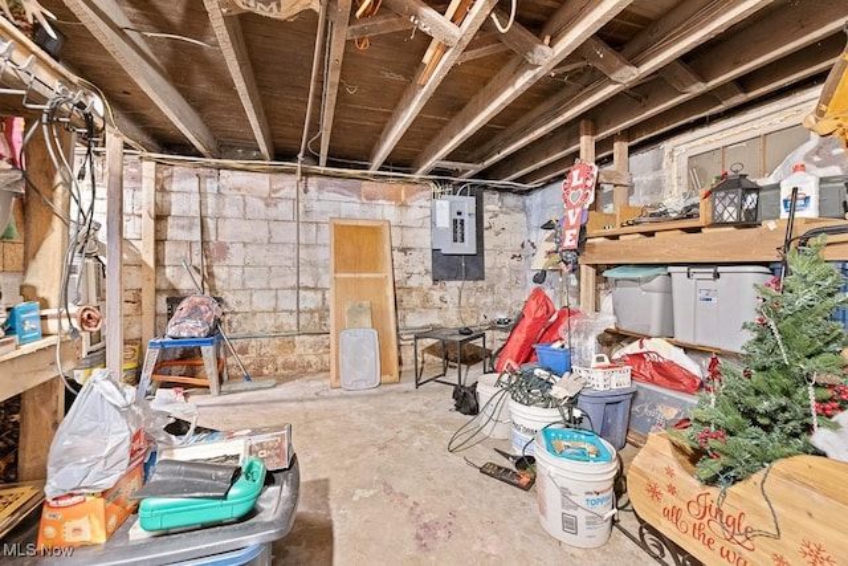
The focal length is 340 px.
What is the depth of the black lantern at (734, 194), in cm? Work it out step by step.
Edge pixels: (735, 163), (735, 226)
True span ~ 31.6 cm
Span in pixels = 226 - 163 = 63 px
Depth = focal length * true span / span in pixels = 340 * 31.6 / 63 = 170.5 cm
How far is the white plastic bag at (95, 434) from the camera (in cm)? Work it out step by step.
Edge pixels: (119, 380), (48, 499)
True span ~ 40.3 cm
Span in pixels = sqrt((119 - 48)**2 + (499 - 380)**2) = 139 px
Depth = focal length * true span / span in pixels = 340 * 40.3 / 139 = 98.6 cm
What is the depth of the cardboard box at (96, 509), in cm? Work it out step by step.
Edge pixels: (38, 530), (142, 486)
True span ~ 30.4 cm
Span in pixels = sqrt((142 - 38)**2 + (530 - 486)**2) = 113 px
Depth = focal length * true span / span in pixels = 340 * 30.4 / 113 = 91.5 cm
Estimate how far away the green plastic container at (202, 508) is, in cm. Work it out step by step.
Edge pixels: (139, 526), (266, 477)
True span ~ 37.1 cm
Span in pixels = sqrt((266 - 139)**2 + (526 - 477)**2) = 136 px
Depth = focal length * true span / span in pixels = 340 * 37.1 / 136 = 92.8 cm
